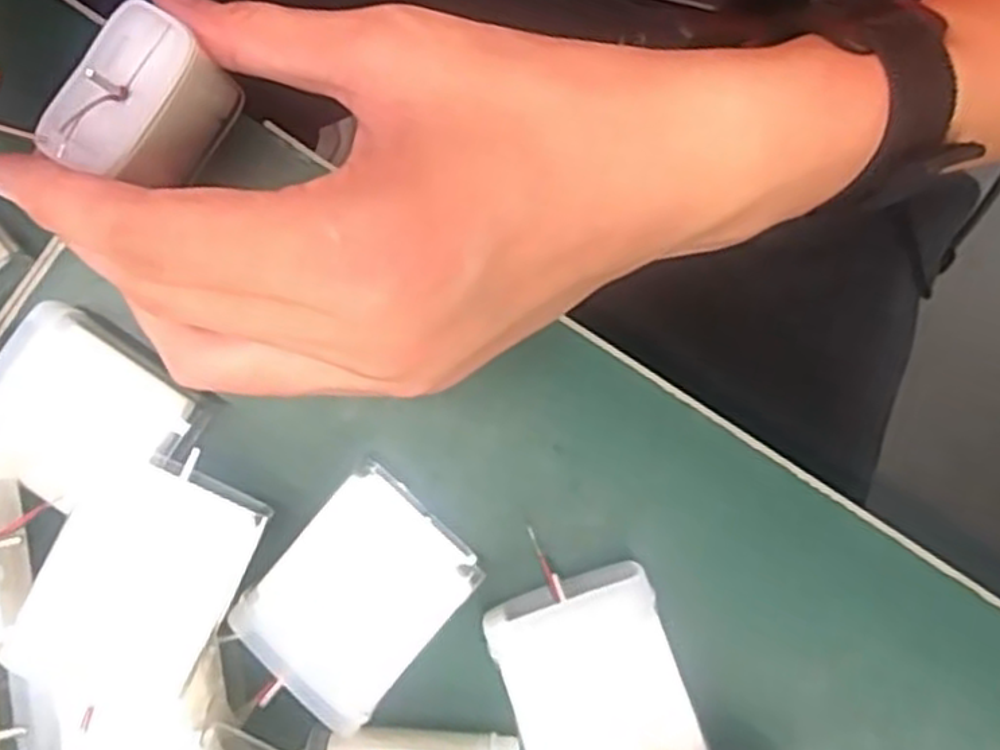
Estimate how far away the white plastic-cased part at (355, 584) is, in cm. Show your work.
Opposite edges: (429, 515), (276, 687)
Real size ≈ 5.7 cm
Size in the image = sqrt((429 - 276)^2 + (687 - 515)^2) = 230 px
Focal length ≈ 910 px
Depth = focal length * real size / size in the image = 910 * 5.7 / 230 = 22.6 cm
